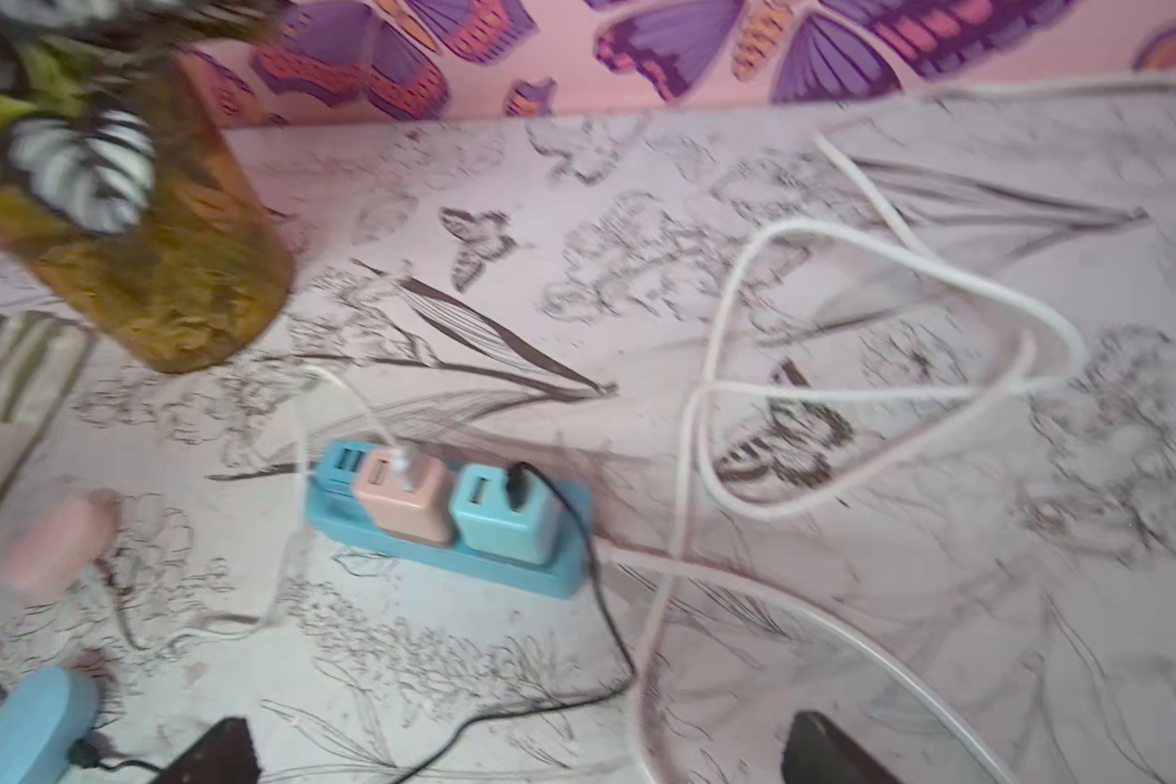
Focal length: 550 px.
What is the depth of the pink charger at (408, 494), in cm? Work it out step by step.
True size ≈ 4.5 cm
Endpoints: (354, 479), (446, 505)
Size in the image = √((446 − 354)² + (505 − 479)²) = 96 px
Distance = focal length × true size / size in the image = 550 × 4.5 / 96 = 25.8 cm
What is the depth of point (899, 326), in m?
0.329
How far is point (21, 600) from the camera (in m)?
0.345
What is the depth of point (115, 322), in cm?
38.4
